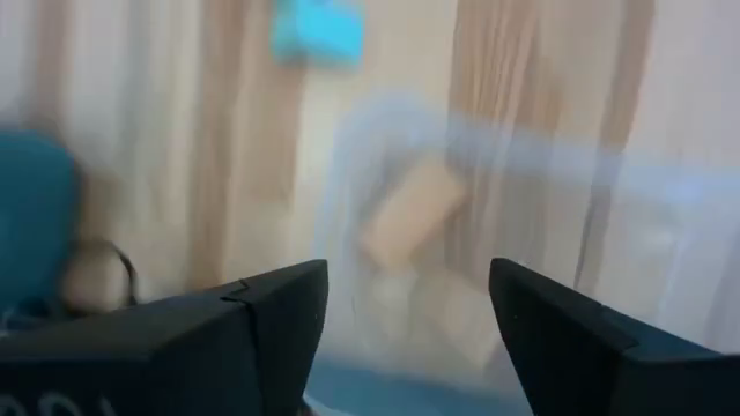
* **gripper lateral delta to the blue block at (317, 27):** left by 4 centimetres
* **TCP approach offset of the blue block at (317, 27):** 14 centimetres
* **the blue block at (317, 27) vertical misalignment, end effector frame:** up by 8 centimetres
